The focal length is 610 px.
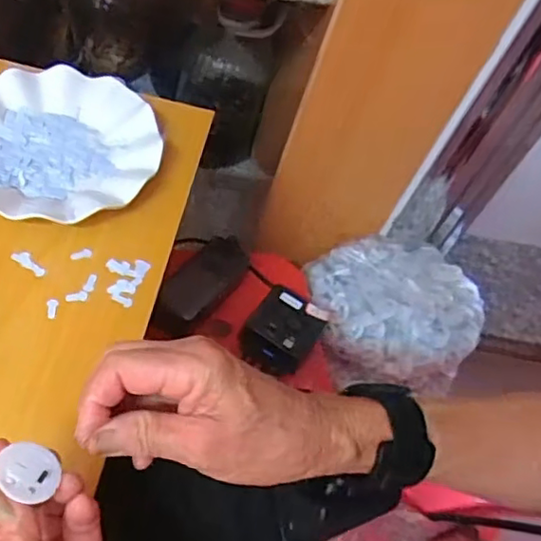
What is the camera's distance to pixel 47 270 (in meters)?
0.450

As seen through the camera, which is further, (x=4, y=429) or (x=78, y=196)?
(x=78, y=196)

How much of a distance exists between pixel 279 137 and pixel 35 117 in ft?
2.212

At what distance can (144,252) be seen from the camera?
1.582ft

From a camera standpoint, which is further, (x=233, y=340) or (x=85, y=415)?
(x=233, y=340)

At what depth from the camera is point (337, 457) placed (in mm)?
317

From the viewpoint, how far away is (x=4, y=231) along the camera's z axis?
461 millimetres

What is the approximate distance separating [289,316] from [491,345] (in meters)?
0.560

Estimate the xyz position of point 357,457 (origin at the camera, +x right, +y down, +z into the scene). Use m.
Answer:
(0.041, 0.097, 0.323)

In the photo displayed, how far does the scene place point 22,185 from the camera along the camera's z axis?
19.17 inches

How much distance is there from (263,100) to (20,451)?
918mm

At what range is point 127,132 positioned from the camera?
0.549 meters

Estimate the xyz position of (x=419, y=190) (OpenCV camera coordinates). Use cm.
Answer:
(18.4, -10.2, 89.9)

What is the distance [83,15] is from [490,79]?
31.14 inches

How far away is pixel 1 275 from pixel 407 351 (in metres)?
0.570

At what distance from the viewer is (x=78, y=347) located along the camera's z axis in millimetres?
421

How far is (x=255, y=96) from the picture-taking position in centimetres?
110.5

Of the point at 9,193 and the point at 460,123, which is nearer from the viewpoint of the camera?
the point at 9,193

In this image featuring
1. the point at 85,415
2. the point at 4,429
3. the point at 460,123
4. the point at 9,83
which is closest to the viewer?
the point at 85,415

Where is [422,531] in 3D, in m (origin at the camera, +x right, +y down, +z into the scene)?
(0.104, 0.190, 0.465)

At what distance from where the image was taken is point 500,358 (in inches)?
45.93

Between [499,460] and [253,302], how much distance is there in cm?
42.0

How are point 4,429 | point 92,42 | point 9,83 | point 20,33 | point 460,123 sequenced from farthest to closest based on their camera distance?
point 92,42 → point 20,33 → point 460,123 → point 9,83 → point 4,429
